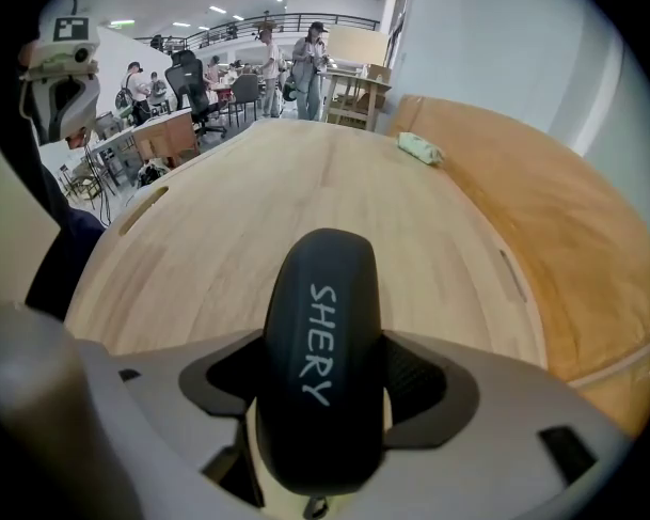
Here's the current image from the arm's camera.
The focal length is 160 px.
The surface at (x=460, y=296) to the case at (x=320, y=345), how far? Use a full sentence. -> The 3D distance between the surface at (x=460, y=296) and the case at (x=320, y=345) comes to 18.3 centimeters.
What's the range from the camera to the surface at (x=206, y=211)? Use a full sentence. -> Seen from the camera, the surface at (x=206, y=211) lies at a depth of 18.0 centimeters.
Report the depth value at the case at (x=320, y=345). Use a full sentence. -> The scene depth at the case at (x=320, y=345) is 7.8 centimeters.
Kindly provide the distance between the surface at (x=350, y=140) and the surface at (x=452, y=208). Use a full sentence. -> The surface at (x=350, y=140) and the surface at (x=452, y=208) are 36.2 centimeters apart.
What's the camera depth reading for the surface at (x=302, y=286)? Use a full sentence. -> Seen from the camera, the surface at (x=302, y=286) lies at a depth of 9.7 centimeters.
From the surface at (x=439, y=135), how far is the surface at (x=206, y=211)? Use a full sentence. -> The 3D distance between the surface at (x=439, y=135) and the surface at (x=206, y=211) comes to 83.9 centimeters.
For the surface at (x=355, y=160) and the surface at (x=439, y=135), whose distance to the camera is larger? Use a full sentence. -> From the camera's viewpoint, the farther of the surface at (x=355, y=160) and the surface at (x=439, y=135) is the surface at (x=439, y=135).
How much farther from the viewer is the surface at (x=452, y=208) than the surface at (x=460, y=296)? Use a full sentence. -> Taking the surface at (x=460, y=296) as the reference, the surface at (x=452, y=208) is farther away by 11.8 centimeters.
